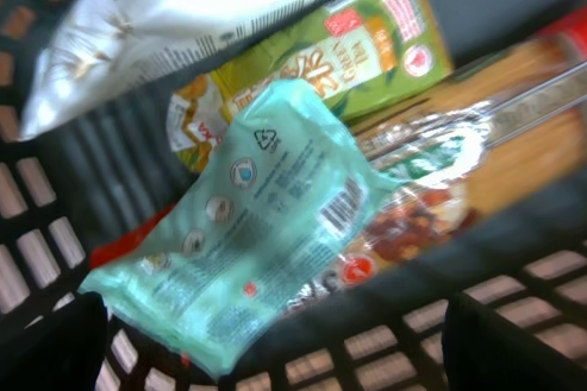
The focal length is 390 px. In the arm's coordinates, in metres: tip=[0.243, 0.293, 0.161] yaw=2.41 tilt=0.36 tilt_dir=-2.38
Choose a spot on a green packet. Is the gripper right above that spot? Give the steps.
Green packet: pixel (287, 194)
Where the gripper would land: (262, 240)
Offset right in the picture: about 0.010 m
Offset up in the picture: about 0.021 m
Picture right, in the arm's axes = (cos(yaw), sin(yaw)) = (cos(2.41), sin(2.41)) = (-0.744, 0.668)
Picture up, in the arm's axes = (-sin(yaw), cos(yaw)) = (-0.668, -0.744)
Move = offset right * picture right + offset up * picture up = 0.010 * (-0.744, 0.668) + 0.021 * (-0.668, -0.744) = (-0.021, -0.009) m
Target = tip + move = (0.243, 0.293) + (-0.021, -0.009) = (0.222, 0.284) m
Length of the move = sqrt((-0.021)^2 + (-0.009)^2) = 0.023 m
Lined up (within 0.02 m)? 0.023 >= 0.02, so no
